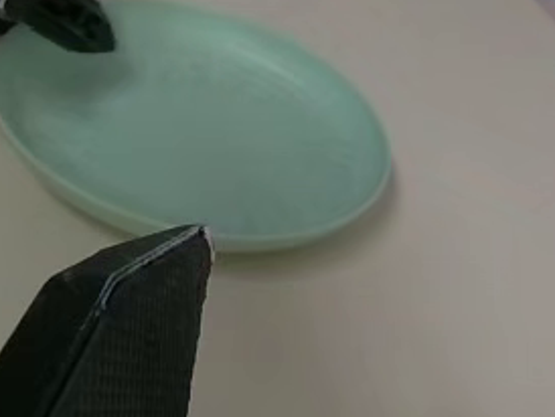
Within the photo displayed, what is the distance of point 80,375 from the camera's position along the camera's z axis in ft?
0.23

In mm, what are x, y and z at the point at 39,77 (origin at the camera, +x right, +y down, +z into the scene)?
(-109, -61, 395)

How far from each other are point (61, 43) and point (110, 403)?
13.83 inches

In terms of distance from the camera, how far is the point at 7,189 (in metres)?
0.35

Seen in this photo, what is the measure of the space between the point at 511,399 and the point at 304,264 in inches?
4.19

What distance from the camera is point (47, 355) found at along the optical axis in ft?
0.23

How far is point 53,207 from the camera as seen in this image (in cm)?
34.4

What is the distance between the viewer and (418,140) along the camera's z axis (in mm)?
465

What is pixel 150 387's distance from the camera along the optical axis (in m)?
0.08

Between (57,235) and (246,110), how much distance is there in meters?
0.14

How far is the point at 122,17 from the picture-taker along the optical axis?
0.45m

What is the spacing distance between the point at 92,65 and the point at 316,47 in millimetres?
156

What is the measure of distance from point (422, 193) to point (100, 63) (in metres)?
0.18

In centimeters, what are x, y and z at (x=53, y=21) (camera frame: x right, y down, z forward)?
(-10.0, -8.6, 38.7)

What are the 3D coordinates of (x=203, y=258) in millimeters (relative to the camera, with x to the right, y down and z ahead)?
(-9, 6, 103)

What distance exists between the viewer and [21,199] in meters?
0.34

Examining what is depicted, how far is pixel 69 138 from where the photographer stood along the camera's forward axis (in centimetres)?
37.3
